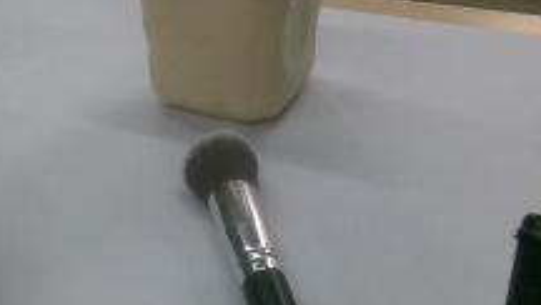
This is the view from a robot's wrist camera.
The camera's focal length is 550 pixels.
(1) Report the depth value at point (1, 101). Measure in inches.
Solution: 12.7 inches.
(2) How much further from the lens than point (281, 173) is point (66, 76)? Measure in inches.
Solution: 3.3 inches.
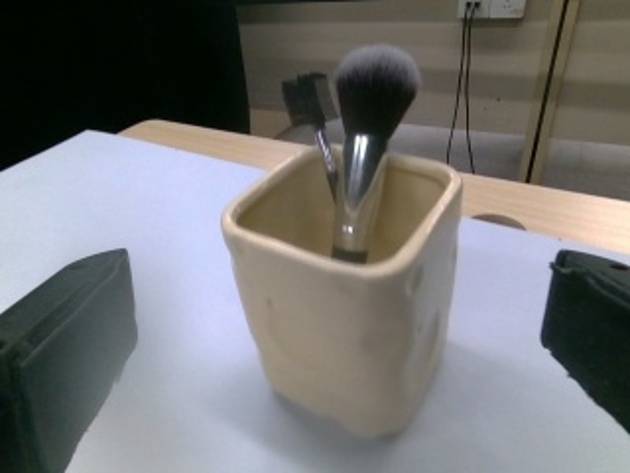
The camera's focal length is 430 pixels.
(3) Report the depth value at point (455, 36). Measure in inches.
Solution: 49.6 inches.
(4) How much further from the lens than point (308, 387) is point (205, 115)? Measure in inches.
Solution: 45.3 inches.
